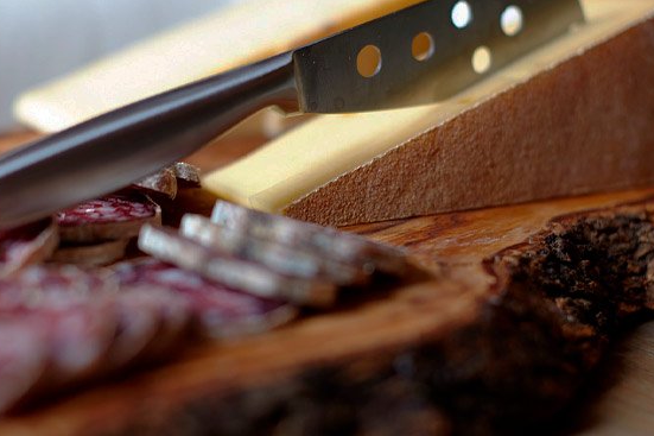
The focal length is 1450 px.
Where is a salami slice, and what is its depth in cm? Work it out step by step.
Location: (311, 239)
Opposite edges: (214, 210), (408, 265)
Apparent size = sqrt((408 - 214)^2 + (265 - 210)^2) = 202 px
True size: about 5.2 cm
Distance = focal length * true size / apparent size = 1450 * 5.2 / 202 = 37.3 cm
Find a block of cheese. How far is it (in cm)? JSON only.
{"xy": [513, 128], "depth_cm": 47.2}
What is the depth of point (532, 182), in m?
0.477
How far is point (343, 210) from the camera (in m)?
0.446
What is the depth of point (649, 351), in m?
0.425
